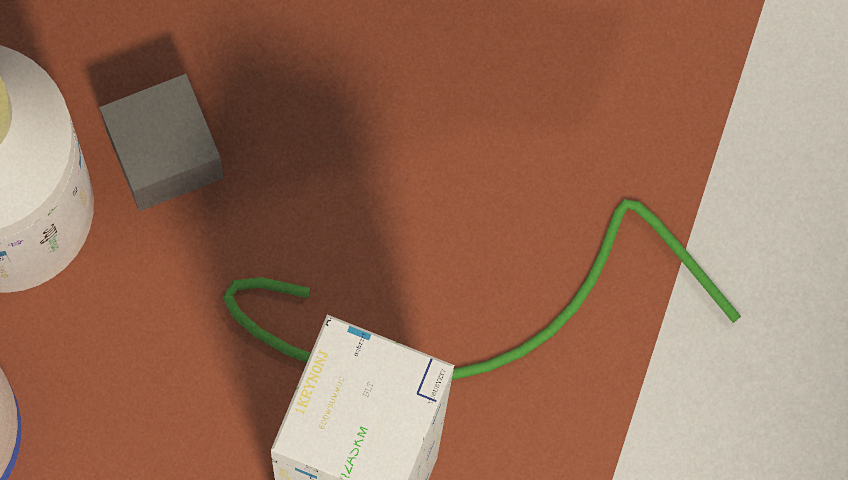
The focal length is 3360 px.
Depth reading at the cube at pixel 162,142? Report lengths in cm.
112
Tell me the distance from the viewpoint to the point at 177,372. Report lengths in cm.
113
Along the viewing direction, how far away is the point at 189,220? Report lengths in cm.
114
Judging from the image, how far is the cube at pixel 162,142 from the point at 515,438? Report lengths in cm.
15
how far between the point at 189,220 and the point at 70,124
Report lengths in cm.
10
